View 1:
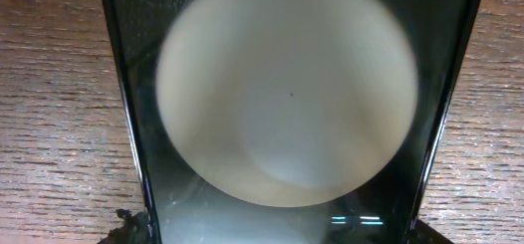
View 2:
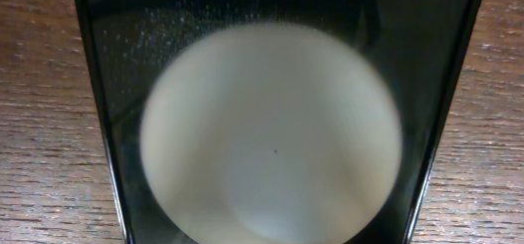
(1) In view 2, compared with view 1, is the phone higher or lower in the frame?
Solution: lower
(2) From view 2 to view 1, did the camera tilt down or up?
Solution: down
